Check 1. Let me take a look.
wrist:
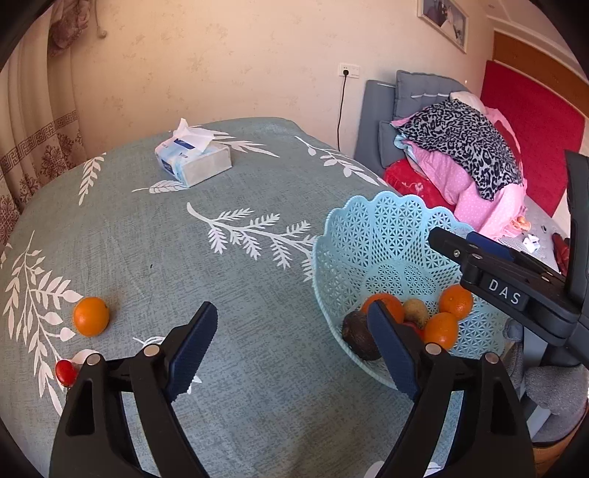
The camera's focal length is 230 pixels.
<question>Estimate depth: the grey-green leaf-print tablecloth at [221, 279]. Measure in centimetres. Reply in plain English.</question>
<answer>The grey-green leaf-print tablecloth at [221, 279] sits about 21.6 centimeters away.</answer>
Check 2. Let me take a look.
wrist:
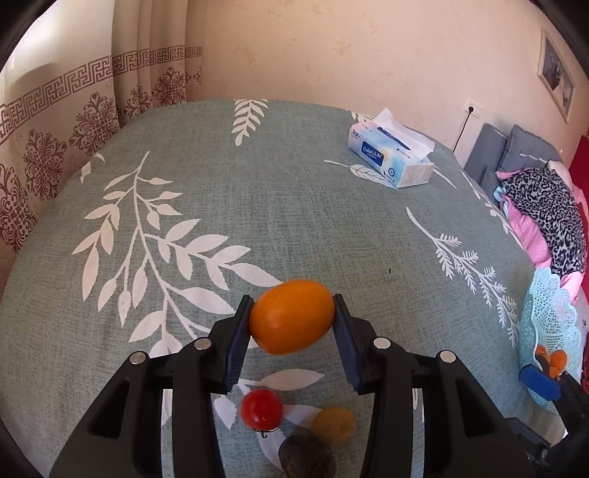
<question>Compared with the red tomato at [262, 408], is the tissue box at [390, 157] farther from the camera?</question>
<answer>yep</answer>
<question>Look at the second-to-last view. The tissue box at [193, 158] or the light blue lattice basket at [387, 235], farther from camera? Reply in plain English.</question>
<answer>The tissue box.</answer>
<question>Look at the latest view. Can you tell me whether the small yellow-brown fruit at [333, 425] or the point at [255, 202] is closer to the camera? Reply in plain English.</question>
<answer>The small yellow-brown fruit at [333, 425] is nearer.</answer>
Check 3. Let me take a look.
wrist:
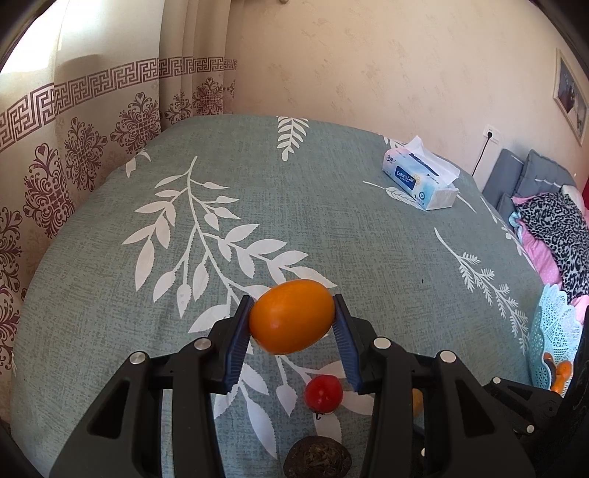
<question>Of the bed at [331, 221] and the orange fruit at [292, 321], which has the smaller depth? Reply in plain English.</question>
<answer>The orange fruit is closer to the camera.</answer>
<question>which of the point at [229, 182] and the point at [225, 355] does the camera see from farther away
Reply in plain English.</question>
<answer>My answer is the point at [229, 182].</answer>
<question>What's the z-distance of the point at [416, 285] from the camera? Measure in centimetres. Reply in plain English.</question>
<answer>Roughly 21.0 centimeters.</answer>
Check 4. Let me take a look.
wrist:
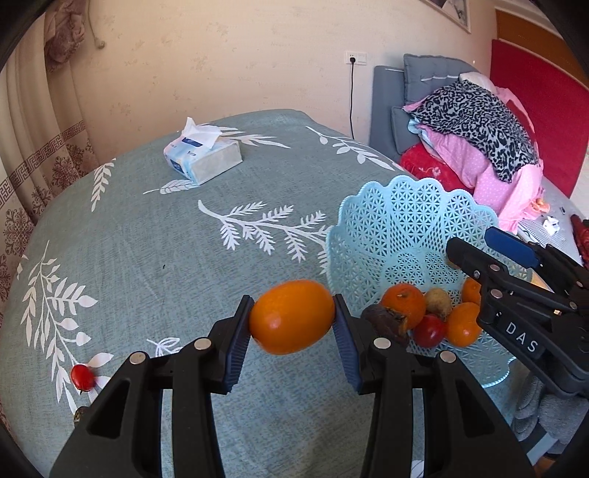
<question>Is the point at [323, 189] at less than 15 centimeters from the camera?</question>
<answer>nope</answer>
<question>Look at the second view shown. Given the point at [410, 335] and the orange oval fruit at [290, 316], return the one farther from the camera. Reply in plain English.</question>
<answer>the point at [410, 335]</answer>
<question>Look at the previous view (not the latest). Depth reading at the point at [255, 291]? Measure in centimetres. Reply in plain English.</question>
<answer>Its depth is about 18.3 centimeters.</answer>
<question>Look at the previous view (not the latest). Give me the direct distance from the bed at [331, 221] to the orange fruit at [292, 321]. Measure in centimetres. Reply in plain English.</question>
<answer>I'd say 17.6 centimeters.</answer>
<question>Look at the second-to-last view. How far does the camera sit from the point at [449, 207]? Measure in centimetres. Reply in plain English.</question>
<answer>Around 33.3 centimeters.</answer>
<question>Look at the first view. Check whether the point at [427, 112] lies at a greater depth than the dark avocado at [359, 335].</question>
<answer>yep</answer>
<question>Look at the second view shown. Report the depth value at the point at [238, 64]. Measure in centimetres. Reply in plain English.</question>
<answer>Approximately 74.4 centimeters.</answer>
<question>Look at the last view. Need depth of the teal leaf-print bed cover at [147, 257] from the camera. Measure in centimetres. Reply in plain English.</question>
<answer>Depth: 23.2 centimeters.</answer>
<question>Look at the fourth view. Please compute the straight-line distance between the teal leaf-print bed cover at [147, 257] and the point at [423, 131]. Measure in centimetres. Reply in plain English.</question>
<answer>My estimate is 148.4 centimeters.</answer>
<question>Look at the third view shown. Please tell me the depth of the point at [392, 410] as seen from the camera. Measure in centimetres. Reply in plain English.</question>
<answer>It's 4.5 centimeters away.</answer>
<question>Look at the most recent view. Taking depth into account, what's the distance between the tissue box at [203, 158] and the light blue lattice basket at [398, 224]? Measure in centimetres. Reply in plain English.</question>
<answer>approx 27.9 centimeters</answer>
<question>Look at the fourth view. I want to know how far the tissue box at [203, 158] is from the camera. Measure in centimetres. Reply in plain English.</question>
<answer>Close to 30.2 centimeters.</answer>
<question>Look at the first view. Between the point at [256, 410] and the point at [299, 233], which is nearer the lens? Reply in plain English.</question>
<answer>The point at [256, 410], I think.</answer>
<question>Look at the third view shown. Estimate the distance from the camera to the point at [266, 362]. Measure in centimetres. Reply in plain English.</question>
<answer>14.3 centimeters from the camera.</answer>
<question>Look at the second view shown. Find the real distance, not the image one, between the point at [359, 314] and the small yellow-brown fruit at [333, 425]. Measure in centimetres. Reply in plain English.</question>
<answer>Best guess: 9.2 centimeters.</answer>
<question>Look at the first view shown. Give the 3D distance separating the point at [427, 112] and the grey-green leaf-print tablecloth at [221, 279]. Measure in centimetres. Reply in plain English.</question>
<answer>About 164.5 centimeters, straight-line.</answer>
